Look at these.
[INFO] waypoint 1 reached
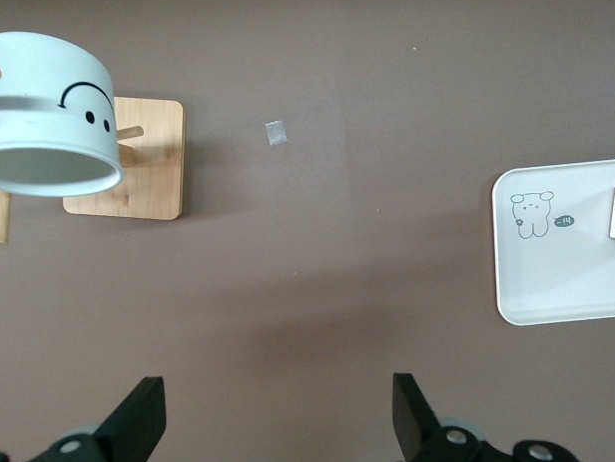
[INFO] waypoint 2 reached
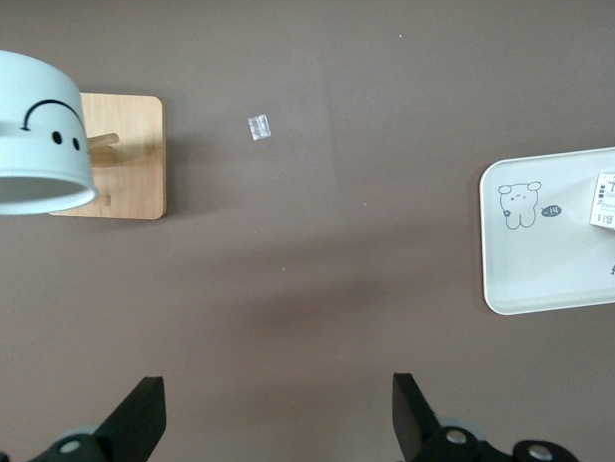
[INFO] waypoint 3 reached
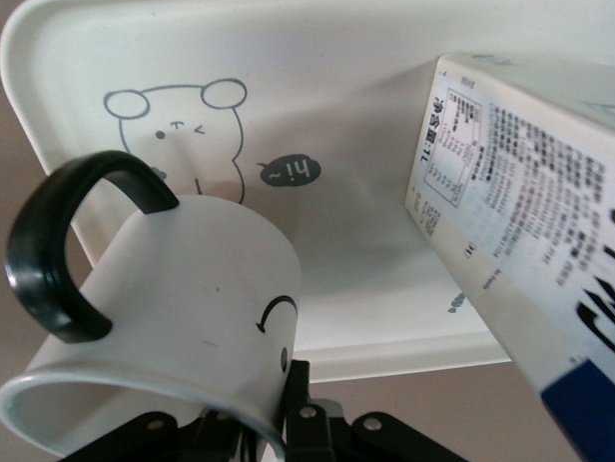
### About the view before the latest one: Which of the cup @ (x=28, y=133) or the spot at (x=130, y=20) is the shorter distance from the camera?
the cup @ (x=28, y=133)

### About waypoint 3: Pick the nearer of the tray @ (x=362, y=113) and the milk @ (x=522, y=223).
the milk

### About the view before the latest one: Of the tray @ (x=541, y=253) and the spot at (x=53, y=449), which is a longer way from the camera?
the tray @ (x=541, y=253)

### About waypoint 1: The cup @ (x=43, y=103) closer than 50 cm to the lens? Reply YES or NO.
YES

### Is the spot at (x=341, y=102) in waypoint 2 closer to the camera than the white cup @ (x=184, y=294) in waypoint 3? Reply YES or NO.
NO

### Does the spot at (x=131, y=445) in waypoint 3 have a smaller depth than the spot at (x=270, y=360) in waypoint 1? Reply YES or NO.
YES

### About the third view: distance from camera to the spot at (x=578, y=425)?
about 9.4 cm

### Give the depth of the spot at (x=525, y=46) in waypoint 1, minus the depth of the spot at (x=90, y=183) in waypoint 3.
41.1 cm

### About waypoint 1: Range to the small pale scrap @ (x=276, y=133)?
about 52.9 cm

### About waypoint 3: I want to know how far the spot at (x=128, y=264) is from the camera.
about 12.5 cm

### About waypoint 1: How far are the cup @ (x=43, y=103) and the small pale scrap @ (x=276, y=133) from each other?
about 31.5 cm

